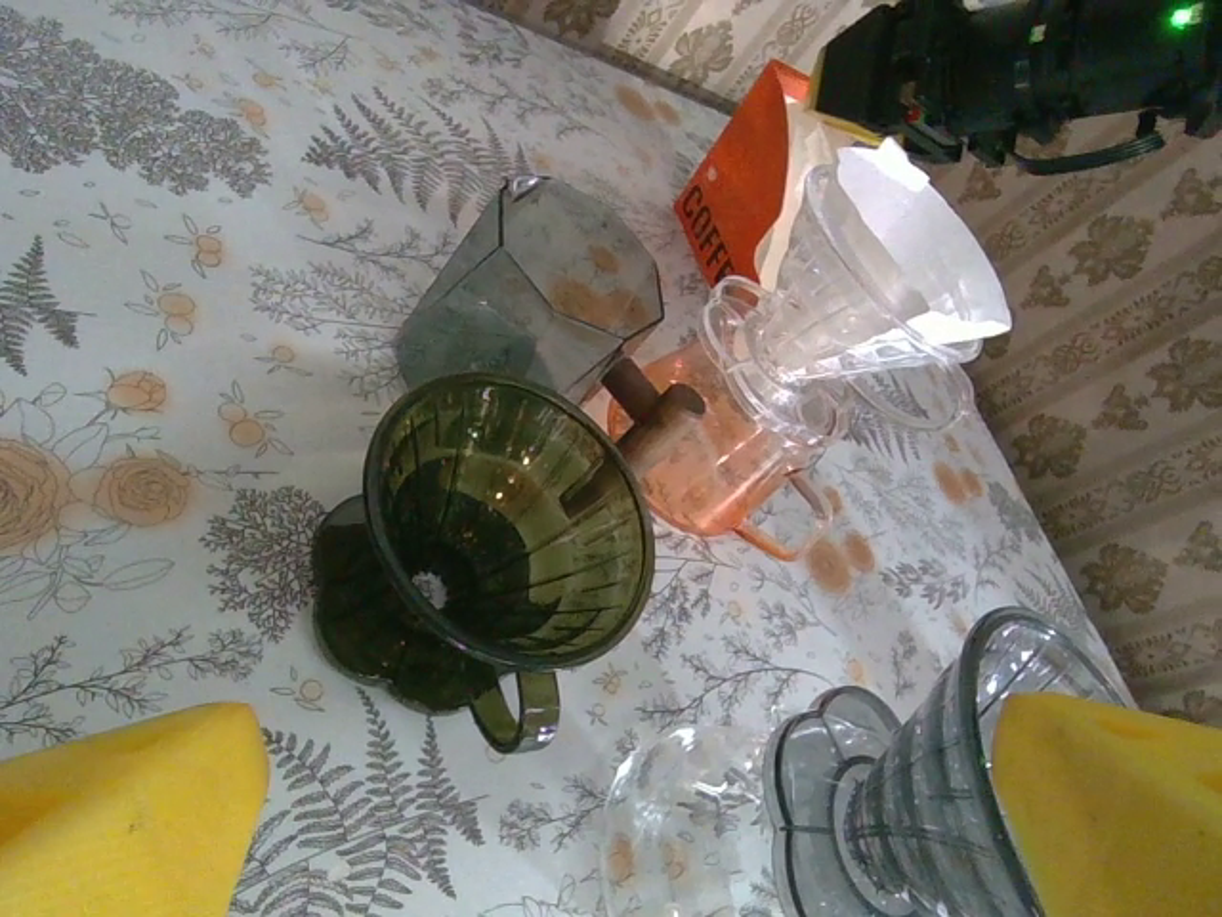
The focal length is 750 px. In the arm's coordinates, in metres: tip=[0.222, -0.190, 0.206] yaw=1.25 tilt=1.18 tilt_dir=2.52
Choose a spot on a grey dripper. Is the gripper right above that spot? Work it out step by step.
Grey dripper: at (917, 805)
Going straight down, the gripper lands at: (254, 889)
Offset right in the picture: about 0.130 m
Offset up in the picture: about 0.013 m
Picture right, in the arm's axes = (cos(yaw), sin(yaw)) = (cos(1.25), sin(1.25)) = (0.315, 0.949)
Picture up, in the arm's axes = (-sin(yaw), cos(yaw)) = (-0.949, 0.315)
Move = offset right * picture right + offset up * picture up = 0.130 * (0.315, 0.949) + 0.013 * (-0.949, 0.315) = (0.029, 0.127) m
Goal = tip + move = (0.222, -0.190) + (0.029, 0.127) = (0.251, -0.063) m
Distance to move = sqrt(0.029^2 + 0.127^2) = 0.130 m
Lined up (within 0.02 m)? 0.130 >= 0.02, so no
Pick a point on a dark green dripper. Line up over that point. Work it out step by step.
Dark green dripper: at (506, 518)
Going straight down, the gripper lands at: (254, 889)
Offset right in the picture: about 0.053 m
Offset up in the picture: about 0.127 m
Picture right, in the arm's axes = (cos(yaw), sin(yaw)) = (cos(1.25), sin(1.25)) = (0.315, 0.949)
Picture up, in the arm's axes = (-sin(yaw), cos(yaw)) = (-0.949, 0.315)
Move = offset right * picture right + offset up * picture up = 0.053 * (0.315, 0.949) + 0.127 * (-0.949, 0.315) = (-0.104, 0.090) m
Goal = tip + move = (0.222, -0.190) + (-0.104, 0.090) = (0.118, -0.100) m
Distance to move = sqrt((-0.104)^2 + 0.090^2) = 0.138 m
Lined up before the move (within 0.02 m)? 0.138 >= 0.02, so no
